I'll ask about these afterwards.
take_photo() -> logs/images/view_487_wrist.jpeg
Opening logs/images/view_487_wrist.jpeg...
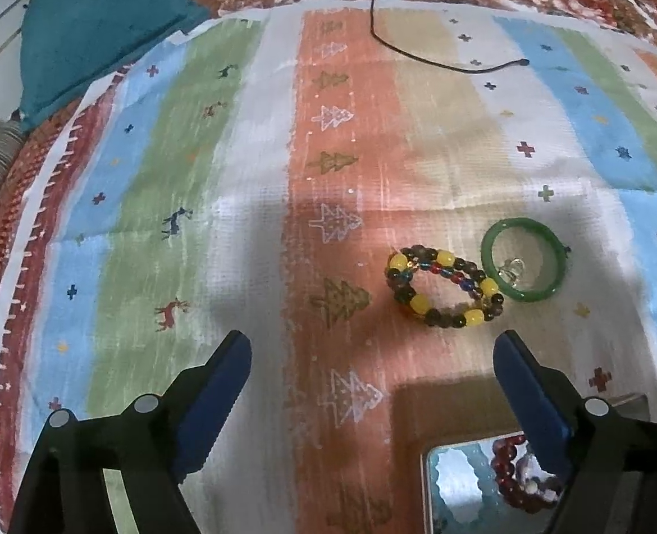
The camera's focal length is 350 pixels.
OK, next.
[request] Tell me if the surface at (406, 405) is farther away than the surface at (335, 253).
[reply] no
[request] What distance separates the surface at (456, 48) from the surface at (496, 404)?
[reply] approx 429 mm
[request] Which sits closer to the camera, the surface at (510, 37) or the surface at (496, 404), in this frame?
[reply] the surface at (496, 404)
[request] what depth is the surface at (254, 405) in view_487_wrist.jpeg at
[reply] Somewhere near 216 mm.
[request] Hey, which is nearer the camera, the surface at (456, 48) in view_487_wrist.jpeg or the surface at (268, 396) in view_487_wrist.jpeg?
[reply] The nearer one is the surface at (268, 396) in view_487_wrist.jpeg.
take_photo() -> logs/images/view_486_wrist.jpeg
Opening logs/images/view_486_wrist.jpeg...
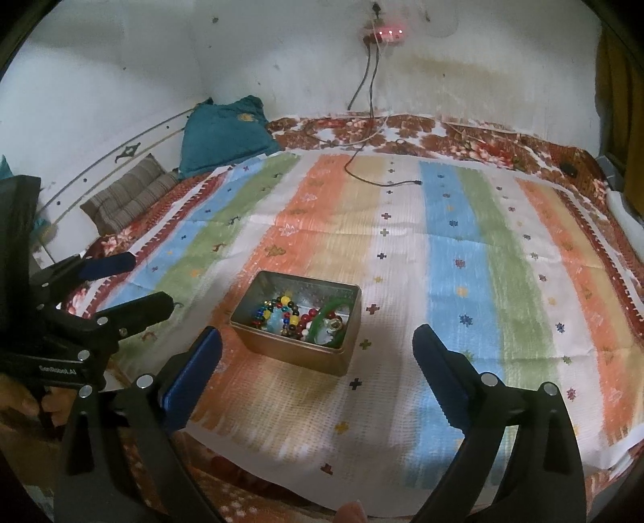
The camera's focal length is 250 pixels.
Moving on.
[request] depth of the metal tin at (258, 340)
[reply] It's roughly 276 mm from the lens.
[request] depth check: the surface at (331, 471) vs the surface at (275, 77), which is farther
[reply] I think the surface at (275, 77).
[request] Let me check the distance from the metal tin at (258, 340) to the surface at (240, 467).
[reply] Looks like 154 mm.
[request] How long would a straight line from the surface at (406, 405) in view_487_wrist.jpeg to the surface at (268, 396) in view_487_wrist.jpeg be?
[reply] Around 91 mm, point to point.
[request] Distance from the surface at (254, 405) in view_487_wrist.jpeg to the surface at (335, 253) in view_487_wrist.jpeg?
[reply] Roughly 127 mm in a straight line.
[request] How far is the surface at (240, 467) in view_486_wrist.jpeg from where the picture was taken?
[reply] 184 mm from the camera.
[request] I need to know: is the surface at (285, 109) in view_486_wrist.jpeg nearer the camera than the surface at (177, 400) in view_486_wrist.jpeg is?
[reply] no
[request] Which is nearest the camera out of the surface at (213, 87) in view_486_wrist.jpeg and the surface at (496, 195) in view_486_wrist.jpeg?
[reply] The surface at (496, 195) in view_486_wrist.jpeg.
